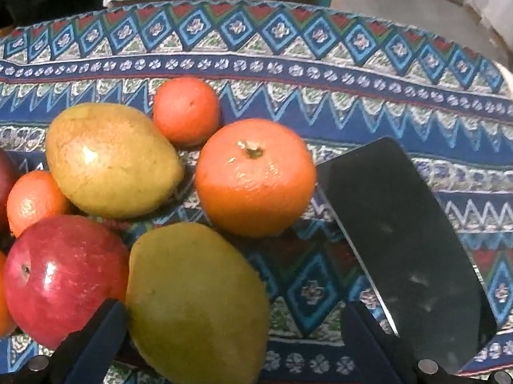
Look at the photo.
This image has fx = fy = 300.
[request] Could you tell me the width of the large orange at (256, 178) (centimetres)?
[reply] About 6.0 cm.
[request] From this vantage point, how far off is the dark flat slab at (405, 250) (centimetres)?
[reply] About 15.6 cm.
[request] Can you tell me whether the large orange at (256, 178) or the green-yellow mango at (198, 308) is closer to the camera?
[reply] The green-yellow mango.
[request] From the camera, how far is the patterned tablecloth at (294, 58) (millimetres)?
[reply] About 211 mm.
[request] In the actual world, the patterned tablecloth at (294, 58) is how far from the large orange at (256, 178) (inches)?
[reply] About 5.6 in.
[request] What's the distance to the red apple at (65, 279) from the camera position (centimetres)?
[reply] About 10.9 cm.
